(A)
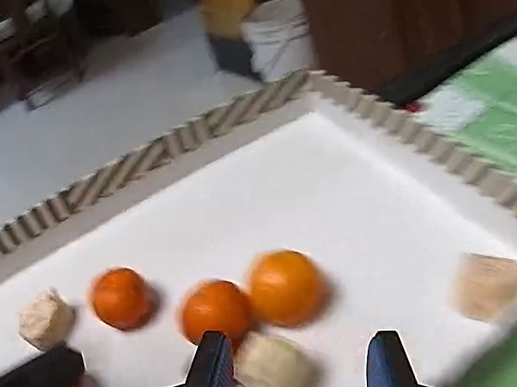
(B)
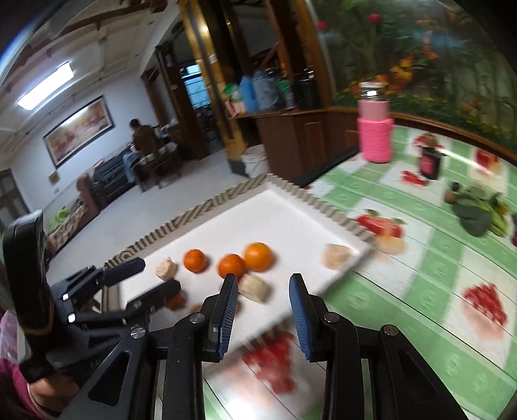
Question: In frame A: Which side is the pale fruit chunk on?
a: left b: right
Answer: b

